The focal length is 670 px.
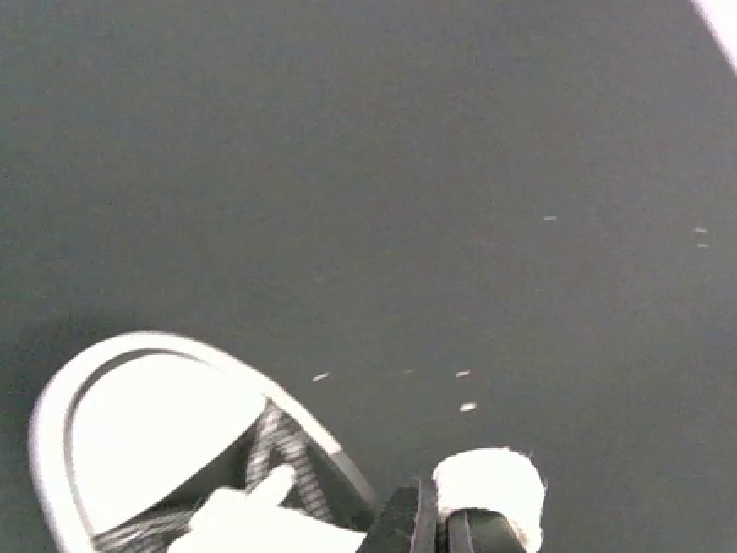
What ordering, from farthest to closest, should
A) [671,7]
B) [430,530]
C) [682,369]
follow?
1. [671,7]
2. [682,369]
3. [430,530]

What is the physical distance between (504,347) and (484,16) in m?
0.26

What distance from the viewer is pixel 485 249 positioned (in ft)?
1.25

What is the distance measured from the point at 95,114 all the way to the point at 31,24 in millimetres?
49

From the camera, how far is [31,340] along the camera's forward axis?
0.837 ft

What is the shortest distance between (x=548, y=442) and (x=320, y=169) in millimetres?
187

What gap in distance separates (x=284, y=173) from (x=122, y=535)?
18.7 cm

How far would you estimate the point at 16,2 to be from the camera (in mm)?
310

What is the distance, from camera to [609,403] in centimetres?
37.5

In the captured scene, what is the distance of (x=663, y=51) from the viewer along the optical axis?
23.07 inches

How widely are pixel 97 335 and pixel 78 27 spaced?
0.15 metres

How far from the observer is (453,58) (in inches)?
17.23

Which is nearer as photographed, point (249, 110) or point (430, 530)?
point (430, 530)

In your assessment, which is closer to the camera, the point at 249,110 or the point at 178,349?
the point at 178,349

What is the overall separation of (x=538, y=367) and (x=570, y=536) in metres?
0.09

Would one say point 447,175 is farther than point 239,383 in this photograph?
Yes

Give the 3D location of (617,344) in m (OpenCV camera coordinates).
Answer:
(0.155, 0.042, 0.399)

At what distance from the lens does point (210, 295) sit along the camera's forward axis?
29.4cm

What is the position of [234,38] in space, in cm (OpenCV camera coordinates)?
(-7.0, -12.5, 35.9)

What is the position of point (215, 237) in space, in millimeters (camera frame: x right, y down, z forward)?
(-68, -17, 306)

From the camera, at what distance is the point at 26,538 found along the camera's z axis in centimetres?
22.9

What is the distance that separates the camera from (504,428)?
33.4cm

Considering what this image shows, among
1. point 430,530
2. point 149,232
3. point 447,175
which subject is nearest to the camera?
point 430,530
